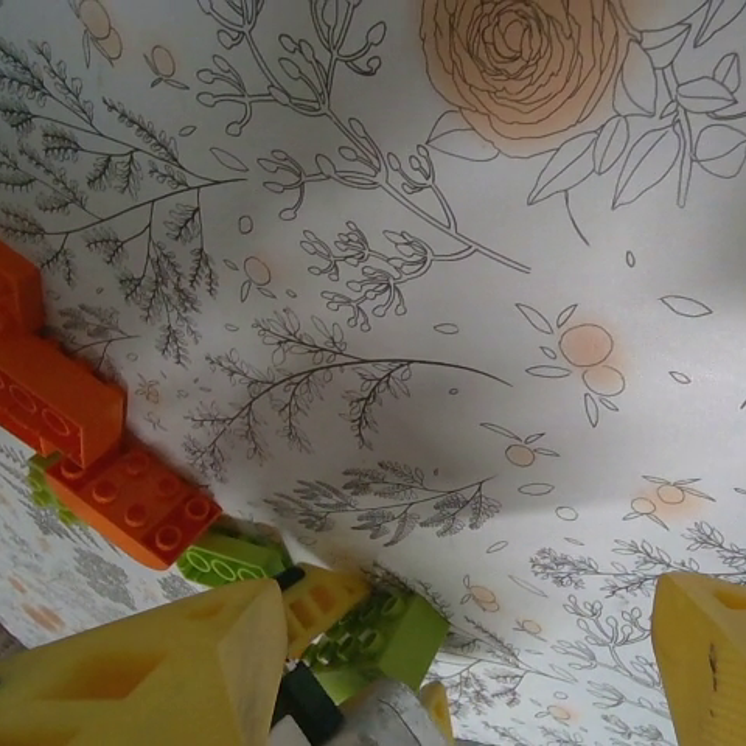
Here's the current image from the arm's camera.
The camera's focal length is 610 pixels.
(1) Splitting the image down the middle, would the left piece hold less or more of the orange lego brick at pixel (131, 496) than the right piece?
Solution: More
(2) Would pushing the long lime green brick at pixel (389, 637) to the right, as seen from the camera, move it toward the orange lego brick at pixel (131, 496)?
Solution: No
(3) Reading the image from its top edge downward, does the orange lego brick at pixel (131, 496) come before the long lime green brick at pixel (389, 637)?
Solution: Yes
